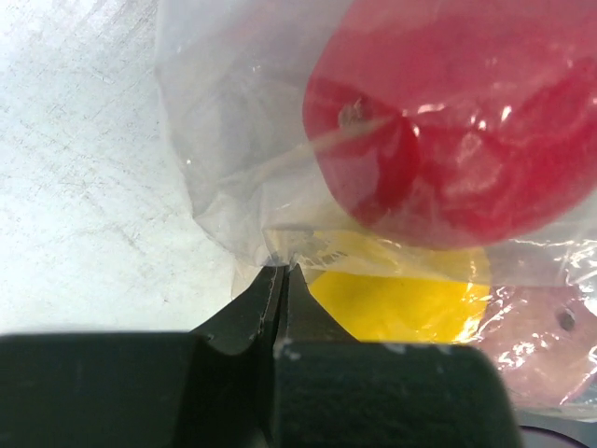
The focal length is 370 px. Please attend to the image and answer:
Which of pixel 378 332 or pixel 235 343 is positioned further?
pixel 378 332

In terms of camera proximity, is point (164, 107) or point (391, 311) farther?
point (391, 311)

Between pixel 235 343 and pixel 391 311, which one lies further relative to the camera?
pixel 391 311

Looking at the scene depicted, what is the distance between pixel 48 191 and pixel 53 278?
5.4 cm

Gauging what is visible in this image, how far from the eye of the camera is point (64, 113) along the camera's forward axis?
12.3 cm

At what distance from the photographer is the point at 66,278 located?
176 mm

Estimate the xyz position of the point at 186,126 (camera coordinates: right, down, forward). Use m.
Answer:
(-0.040, -0.036, 0.131)

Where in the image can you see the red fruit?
(467, 121)

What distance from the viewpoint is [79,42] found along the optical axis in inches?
4.28

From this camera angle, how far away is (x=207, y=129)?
133 millimetres

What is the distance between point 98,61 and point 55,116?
0.03 meters

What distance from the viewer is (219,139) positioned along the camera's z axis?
135 mm

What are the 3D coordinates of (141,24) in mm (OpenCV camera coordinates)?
(-46, -60, 108)

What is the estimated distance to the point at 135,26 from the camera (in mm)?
108

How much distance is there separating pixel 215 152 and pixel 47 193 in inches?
2.72

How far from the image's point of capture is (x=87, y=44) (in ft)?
0.36

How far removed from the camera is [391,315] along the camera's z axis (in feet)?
0.48

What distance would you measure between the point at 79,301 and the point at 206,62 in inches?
5.65
